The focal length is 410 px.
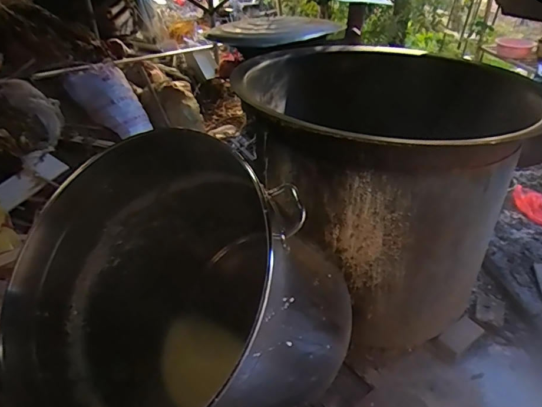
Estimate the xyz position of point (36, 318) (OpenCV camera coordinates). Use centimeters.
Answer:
(-59.9, 29.4, 107.4)

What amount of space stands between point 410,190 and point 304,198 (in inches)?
13.79

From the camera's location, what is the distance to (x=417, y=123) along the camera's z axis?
1939 millimetres

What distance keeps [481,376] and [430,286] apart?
43.5cm

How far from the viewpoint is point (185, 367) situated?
3.969 feet

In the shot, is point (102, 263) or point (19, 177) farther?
point (19, 177)

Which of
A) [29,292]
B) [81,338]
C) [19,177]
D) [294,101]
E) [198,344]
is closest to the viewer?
[29,292]

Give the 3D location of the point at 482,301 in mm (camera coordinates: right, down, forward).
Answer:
(952, 439, 1804)

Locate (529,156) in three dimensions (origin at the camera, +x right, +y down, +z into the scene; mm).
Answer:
(1013, -186, 1563)

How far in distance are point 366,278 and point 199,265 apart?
2.032 feet

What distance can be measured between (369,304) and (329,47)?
1273mm

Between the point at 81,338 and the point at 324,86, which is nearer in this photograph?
the point at 81,338

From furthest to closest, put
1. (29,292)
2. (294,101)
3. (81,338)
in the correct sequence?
1. (294,101)
2. (81,338)
3. (29,292)

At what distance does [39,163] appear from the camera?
2.59m

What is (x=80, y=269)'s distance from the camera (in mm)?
1172

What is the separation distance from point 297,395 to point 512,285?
1246 mm

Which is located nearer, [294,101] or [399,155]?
[399,155]

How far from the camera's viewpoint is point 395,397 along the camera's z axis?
4.782 feet

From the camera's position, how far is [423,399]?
147.1 cm

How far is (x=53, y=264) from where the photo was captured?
3.613 feet

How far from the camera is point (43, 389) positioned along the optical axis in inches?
39.57

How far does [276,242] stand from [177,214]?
0.60 metres

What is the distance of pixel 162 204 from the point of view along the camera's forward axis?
126.4 cm
